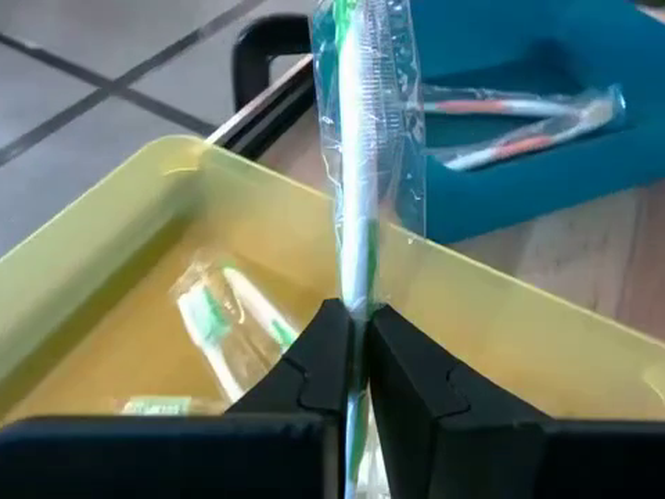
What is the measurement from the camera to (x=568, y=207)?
0.309 m

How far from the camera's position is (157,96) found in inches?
69.89

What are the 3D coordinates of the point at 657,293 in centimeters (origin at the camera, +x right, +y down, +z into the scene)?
(19.1, 2.6, 26.9)

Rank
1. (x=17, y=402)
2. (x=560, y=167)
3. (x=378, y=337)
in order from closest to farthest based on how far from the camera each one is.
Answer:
(x=378, y=337), (x=17, y=402), (x=560, y=167)

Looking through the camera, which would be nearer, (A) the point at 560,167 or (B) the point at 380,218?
(B) the point at 380,218

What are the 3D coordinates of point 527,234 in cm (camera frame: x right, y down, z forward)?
(12.4, -0.9, 29.0)

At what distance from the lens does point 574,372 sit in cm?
19.6

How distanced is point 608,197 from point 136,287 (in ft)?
1.031

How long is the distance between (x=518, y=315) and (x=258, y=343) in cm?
11.6

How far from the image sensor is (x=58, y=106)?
1.691 meters

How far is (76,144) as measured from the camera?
5.115 ft

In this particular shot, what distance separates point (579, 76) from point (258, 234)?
330mm

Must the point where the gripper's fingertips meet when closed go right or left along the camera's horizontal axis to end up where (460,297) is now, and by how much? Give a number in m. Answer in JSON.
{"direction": "right", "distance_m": 0.051}

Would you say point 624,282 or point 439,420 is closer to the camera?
point 439,420

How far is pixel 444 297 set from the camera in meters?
0.208

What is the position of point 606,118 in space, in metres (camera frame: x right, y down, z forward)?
(0.207, -0.099, 0.346)

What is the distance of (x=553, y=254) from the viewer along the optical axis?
0.282 metres

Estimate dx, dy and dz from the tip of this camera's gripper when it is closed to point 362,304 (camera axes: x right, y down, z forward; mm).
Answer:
(1, -8, -10)

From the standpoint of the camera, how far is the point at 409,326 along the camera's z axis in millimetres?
92

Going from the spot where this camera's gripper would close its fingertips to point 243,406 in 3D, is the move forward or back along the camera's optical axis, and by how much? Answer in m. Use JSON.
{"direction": "back", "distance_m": 0.049}

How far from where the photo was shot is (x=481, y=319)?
0.206 metres

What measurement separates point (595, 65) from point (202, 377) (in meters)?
0.396

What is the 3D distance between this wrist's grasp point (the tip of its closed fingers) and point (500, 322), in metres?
0.114

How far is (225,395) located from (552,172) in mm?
210

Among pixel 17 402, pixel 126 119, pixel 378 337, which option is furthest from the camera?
pixel 126 119

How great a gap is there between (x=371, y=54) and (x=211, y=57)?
213.1 cm

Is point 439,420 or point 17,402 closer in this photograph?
point 439,420
